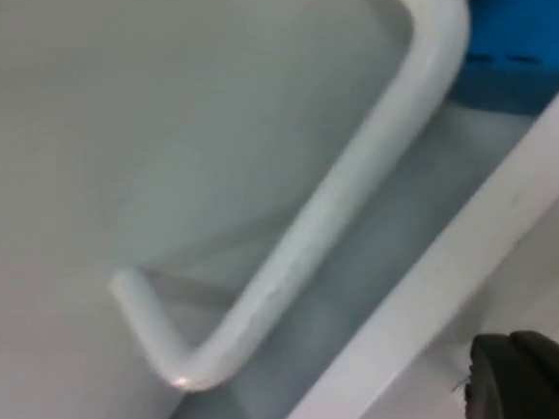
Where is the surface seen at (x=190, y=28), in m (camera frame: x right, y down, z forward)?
(-0.012, -0.024, 0.079)

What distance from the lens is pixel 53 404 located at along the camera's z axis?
117 millimetres

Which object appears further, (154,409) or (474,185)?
(474,185)

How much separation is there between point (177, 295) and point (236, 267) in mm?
13

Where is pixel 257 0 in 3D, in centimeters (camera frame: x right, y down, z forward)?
(-0.3, -2.9, 8.2)

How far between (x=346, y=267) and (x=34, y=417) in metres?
0.110

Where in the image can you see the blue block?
(518, 51)

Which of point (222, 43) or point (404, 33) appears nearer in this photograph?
point (222, 43)

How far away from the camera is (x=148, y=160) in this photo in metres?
0.090

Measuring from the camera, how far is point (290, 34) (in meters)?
0.089

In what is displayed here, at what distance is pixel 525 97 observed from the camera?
0.153m

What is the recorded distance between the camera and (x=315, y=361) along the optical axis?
0.204 metres

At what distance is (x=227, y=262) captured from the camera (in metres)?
0.118

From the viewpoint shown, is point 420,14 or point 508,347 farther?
point 508,347

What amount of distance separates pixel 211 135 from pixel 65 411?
6.8 centimetres

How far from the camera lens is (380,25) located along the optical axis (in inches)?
3.90

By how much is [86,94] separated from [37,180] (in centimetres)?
1.4

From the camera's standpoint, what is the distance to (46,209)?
8.5 cm
